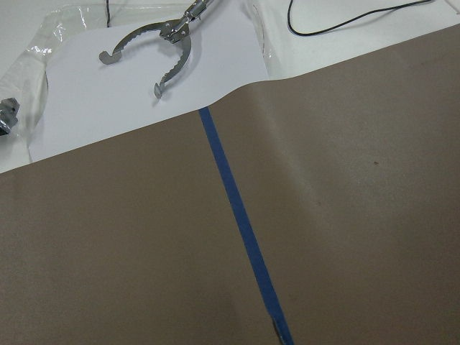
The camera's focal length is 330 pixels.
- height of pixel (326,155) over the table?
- 0.0 inches
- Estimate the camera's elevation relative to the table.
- 10.1 inches
